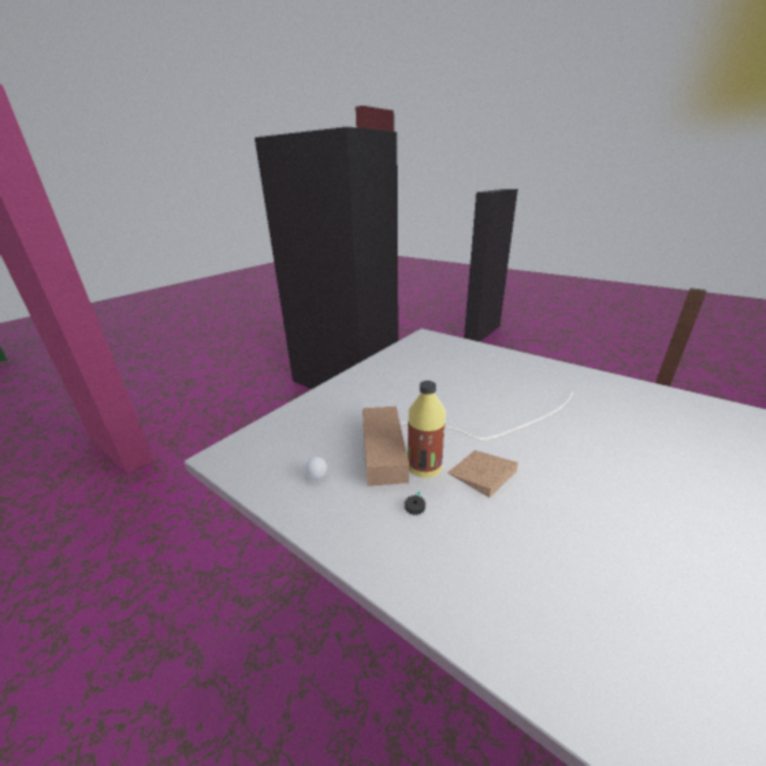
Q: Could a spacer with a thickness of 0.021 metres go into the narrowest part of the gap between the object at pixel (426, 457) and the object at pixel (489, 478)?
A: No
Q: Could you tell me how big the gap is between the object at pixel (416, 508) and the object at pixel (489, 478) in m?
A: 0.091 metres
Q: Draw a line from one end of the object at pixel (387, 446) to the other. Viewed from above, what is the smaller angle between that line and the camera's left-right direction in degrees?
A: 85 degrees
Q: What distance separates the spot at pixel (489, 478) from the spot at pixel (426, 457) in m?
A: 0.123 metres
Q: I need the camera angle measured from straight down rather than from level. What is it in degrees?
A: 61 degrees
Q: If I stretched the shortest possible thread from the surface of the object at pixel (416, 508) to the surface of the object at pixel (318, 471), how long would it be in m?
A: 0.165 metres
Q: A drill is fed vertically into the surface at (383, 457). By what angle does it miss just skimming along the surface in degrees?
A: 90 degrees
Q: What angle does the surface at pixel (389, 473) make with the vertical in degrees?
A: 0 degrees
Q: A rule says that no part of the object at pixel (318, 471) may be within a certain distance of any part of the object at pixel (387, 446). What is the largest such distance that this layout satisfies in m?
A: 0.076 metres
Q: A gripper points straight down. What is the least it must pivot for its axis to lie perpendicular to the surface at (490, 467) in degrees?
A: 14 degrees
